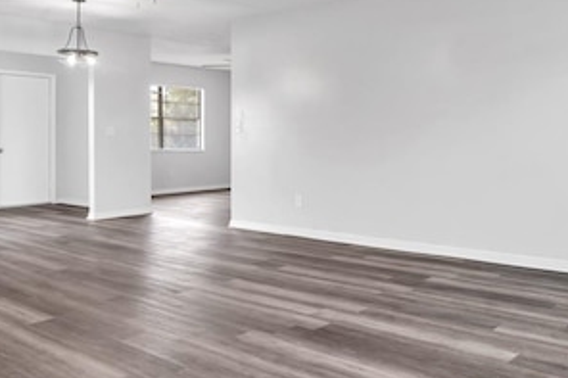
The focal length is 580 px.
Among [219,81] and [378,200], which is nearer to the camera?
[378,200]

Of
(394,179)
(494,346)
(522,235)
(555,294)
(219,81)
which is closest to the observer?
(494,346)

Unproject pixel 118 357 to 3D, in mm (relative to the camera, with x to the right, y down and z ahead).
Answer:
(-829, 853, 3226)

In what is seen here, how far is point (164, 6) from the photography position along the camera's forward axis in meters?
6.57

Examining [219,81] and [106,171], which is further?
[219,81]

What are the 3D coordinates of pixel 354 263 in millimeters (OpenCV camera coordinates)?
(651, 660, 5264)

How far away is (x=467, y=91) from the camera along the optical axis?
16.8ft

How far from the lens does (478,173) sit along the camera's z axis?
5.10 meters

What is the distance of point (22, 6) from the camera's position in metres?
6.66

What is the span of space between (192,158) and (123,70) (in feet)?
11.4

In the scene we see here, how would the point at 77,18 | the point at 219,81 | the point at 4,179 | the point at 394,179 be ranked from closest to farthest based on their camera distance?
1. the point at 394,179
2. the point at 77,18
3. the point at 4,179
4. the point at 219,81

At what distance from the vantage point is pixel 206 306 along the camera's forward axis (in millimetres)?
4100

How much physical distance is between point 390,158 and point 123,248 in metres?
2.87

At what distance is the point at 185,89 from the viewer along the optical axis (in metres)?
11.6

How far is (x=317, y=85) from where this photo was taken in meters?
6.42

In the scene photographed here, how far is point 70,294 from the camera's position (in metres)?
4.55

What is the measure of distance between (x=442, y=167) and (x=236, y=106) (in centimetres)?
301

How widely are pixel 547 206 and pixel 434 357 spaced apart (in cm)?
233

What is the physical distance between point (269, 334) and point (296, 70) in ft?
12.7

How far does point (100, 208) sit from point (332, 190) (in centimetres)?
368

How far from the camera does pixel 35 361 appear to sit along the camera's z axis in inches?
127

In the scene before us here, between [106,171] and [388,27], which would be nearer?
[388,27]

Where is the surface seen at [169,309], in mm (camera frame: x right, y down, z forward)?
(-721, 776, 4039)
